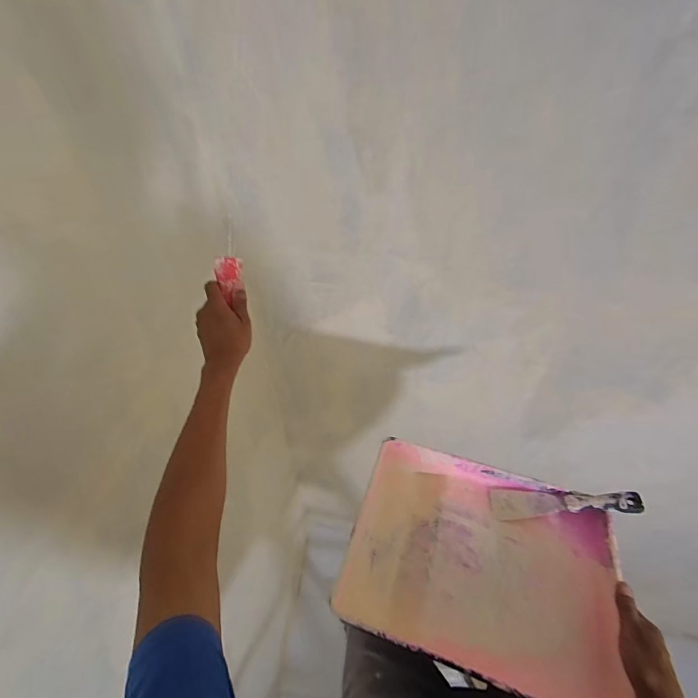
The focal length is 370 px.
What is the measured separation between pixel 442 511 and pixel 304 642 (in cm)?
189.9

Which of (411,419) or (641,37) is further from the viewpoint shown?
(411,419)

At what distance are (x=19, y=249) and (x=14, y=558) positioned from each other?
38.2 centimetres

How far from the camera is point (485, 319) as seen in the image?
947mm

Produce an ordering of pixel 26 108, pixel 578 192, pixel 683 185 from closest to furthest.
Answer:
pixel 26 108
pixel 683 185
pixel 578 192

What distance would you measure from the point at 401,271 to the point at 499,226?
227mm

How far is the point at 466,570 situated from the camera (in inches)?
20.94

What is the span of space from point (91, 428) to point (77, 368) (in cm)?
9.2

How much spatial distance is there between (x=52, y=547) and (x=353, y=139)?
0.816m

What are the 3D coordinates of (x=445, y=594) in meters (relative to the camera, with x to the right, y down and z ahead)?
(0.133, 0.339, 0.509)

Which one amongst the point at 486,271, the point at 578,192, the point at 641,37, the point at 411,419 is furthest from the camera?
the point at 411,419

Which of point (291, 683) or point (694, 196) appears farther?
point (291, 683)

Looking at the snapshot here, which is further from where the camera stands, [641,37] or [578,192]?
[578,192]

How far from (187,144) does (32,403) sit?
1.756 feet

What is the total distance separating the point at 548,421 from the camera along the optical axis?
1.133 meters

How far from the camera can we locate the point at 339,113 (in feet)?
2.256

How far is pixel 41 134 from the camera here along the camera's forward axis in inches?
17.91

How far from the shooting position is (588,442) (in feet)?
3.701

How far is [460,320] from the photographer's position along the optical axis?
3.143ft

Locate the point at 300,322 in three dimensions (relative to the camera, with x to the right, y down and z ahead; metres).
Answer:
(-0.148, -0.080, 1.120)

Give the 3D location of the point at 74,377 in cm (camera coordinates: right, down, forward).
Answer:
(-38.8, 4.0, 52.1)

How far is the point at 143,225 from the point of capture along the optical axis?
0.615 meters

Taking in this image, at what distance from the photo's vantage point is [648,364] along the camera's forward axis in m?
0.879
